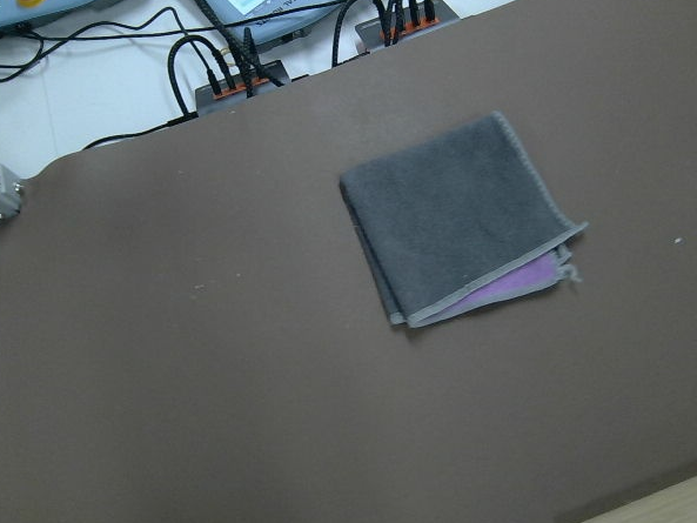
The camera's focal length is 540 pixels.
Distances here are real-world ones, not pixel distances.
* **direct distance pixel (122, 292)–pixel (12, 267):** 3.5 inches.
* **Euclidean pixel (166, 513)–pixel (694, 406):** 12.6 inches.
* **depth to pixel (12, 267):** 15.4 inches.
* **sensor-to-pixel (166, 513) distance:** 12.8 inches.
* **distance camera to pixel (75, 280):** 15.1 inches.
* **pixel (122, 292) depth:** 14.9 inches.
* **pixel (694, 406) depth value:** 12.7 inches.
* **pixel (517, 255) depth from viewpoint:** 14.0 inches.
